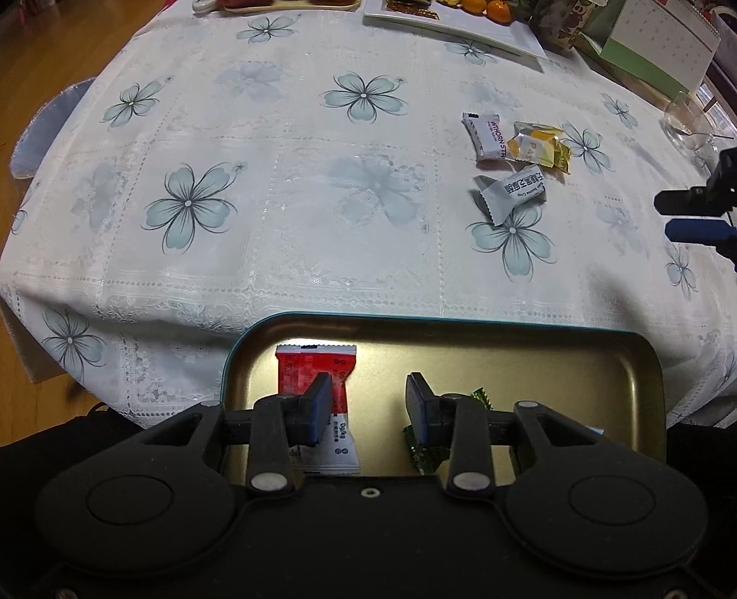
Operator: Camera distance of the point at 478,57 (metres)?
Robot: roughly 0.33 m
Operator: What's the z-distance of the point at 100,324 from the camera (metres)?
Robot: roughly 0.22 m
Operator: Estimate the camera's range to the point at 513,219. Use metres.
Robot: roughly 0.25 m
Operator: Give me the depth of the point at 309,195. Use metres.
Robot: roughly 0.24 m
